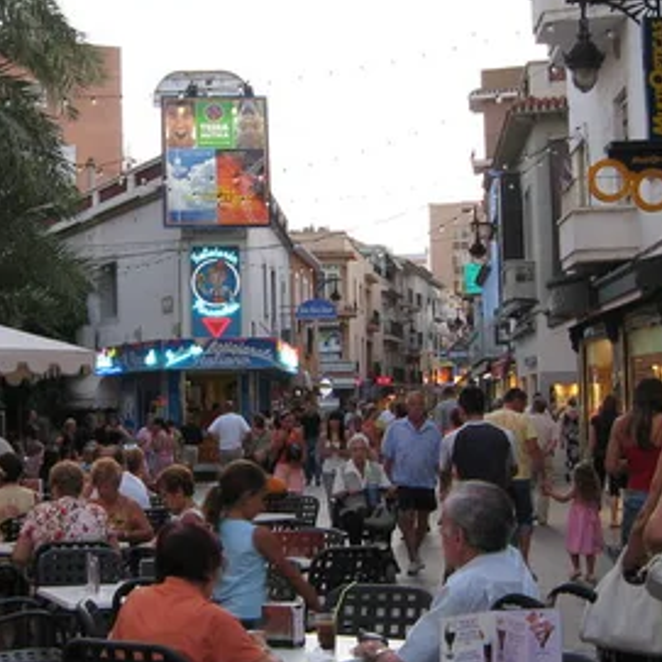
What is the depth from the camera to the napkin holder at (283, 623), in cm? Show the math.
Edge pixels: (284, 600), (284, 647)
Actual size parallel to the image plane ≈ 18.5 cm
Size in pixels = 647 − 600 = 47 px
Focal length ≈ 1510 px
Depth = focal length × actual size ÷ size in pixels = 1510 × 18.5 ÷ 47 = 594.4 cm
